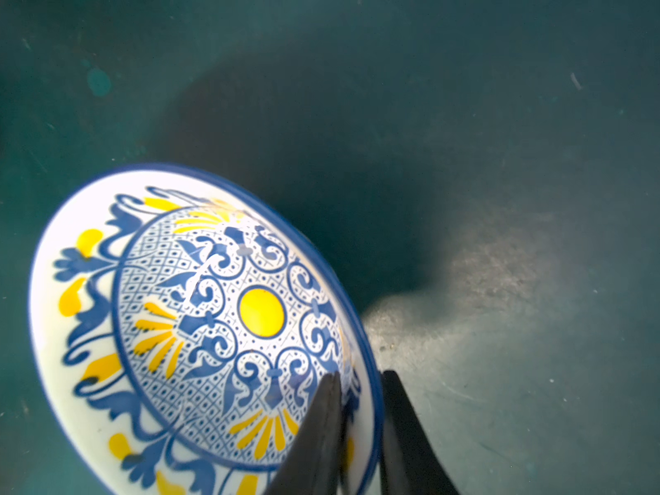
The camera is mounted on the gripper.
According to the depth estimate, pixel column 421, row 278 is 12.0 centimetres from the camera.
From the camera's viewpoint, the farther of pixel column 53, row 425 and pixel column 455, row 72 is pixel column 53, row 425.
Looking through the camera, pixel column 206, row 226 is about 11.4 centimetres away.
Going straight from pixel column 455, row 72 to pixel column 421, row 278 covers 7.7 centimetres.
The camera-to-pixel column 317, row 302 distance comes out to 11.8 centimetres.
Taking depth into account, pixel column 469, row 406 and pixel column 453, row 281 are 5.7 centimetres apart.
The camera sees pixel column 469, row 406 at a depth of 12.7 centimetres.
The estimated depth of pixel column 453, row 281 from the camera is 11.6 centimetres.
